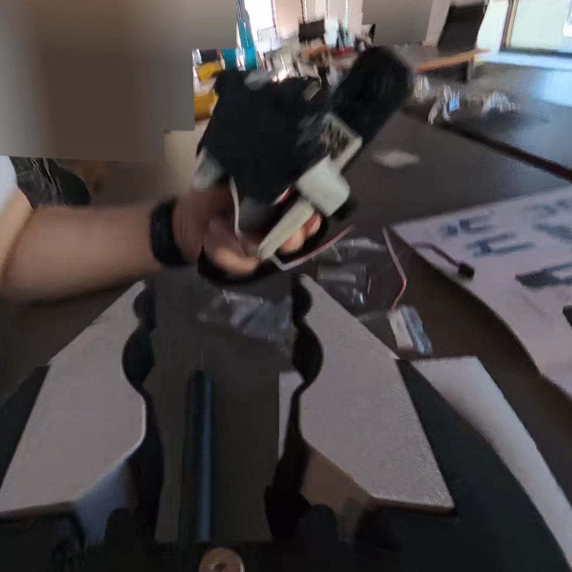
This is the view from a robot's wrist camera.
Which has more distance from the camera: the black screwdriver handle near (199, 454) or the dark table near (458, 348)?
The dark table.
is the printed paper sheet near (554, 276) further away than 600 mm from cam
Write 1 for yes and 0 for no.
0
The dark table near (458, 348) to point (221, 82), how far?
213 mm.
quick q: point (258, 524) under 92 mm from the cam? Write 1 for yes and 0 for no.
0
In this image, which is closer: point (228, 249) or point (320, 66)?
Point (228, 249).
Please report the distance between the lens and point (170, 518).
178 mm.
